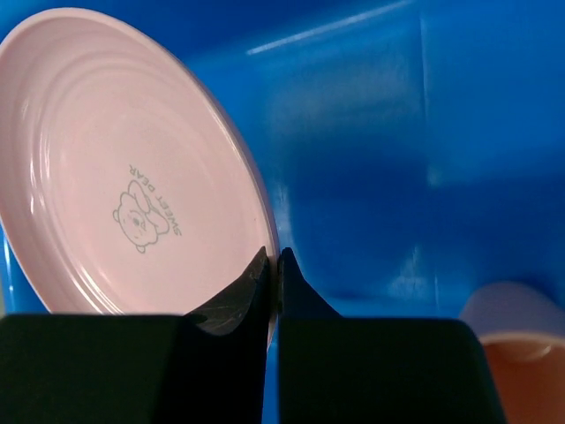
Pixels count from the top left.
[INFO] point (138, 236) compared to point (175, 162), nearer: point (175, 162)
[INFO] sensor-to-point (545, 126) distance (cm): 22.8
[INFO] estimated depth of point (462, 290) (cm): 26.0
[INFO] camera depth of point (311, 207) (cm): 31.8
[INFO] distance from camera to point (269, 109) (cm): 33.1
